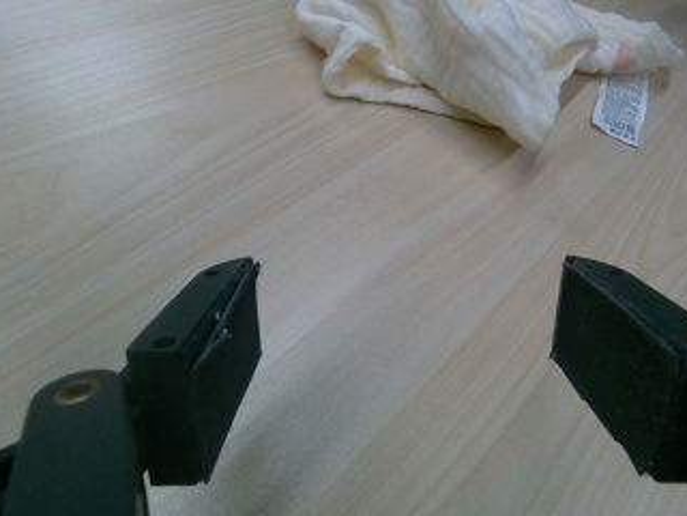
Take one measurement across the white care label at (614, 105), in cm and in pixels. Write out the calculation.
Real size ~ 2.9 cm
Endpoints: (598, 101), (644, 112)
Apparent size = sqrt((644 - 598)**2 + (112 - 101)**2) = 47 px
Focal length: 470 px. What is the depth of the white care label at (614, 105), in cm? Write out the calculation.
Depth = focal length * real size / apparent size = 470 * 2.9 / 47 = 29.0 cm
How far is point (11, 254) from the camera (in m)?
0.15
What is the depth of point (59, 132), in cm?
17.9
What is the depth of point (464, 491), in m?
0.14
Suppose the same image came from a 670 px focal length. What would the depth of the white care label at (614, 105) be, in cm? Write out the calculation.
Depth = focal length * real size / apparent size = 670 * 2.9 / 47 = 41.3 cm
